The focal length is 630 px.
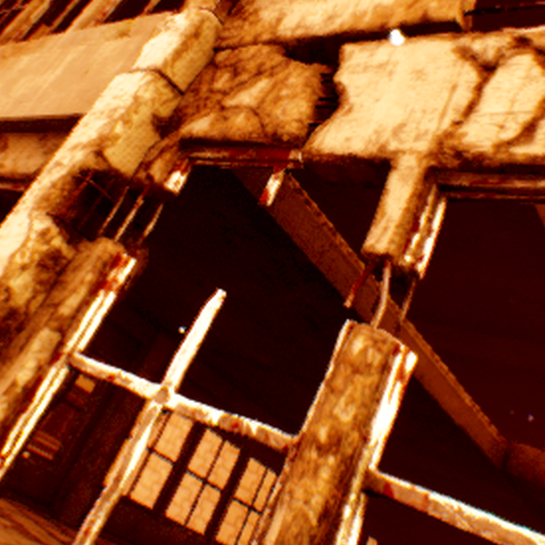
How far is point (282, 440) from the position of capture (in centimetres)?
205

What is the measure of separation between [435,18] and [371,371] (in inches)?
61.9

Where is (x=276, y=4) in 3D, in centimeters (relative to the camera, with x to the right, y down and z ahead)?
(2, -151, 334)

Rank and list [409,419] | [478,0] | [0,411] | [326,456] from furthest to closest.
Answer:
[478,0] → [409,419] → [0,411] → [326,456]

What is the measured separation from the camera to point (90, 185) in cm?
317

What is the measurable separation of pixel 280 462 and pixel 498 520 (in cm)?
1149

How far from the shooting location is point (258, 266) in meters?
5.40

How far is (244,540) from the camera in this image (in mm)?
53849

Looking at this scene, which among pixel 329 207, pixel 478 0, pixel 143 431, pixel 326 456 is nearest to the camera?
pixel 326 456

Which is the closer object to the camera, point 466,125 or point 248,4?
point 466,125

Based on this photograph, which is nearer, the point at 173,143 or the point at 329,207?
the point at 173,143

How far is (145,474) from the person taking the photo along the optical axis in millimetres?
62219

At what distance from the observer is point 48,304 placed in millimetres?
2930

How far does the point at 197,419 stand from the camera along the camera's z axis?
2.26m

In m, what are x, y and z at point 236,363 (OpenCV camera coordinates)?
(-0.51, 1.19, 9.53)

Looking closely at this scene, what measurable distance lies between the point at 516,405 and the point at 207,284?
37.2 feet

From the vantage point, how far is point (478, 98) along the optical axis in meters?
2.23

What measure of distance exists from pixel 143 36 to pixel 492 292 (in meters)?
8.61

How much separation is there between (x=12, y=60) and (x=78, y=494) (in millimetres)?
6297

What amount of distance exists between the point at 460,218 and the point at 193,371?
15.7 feet

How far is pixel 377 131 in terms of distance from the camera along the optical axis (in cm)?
241

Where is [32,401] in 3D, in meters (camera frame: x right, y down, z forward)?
(-0.97, 0.48, 2.73)

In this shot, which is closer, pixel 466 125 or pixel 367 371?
pixel 367 371
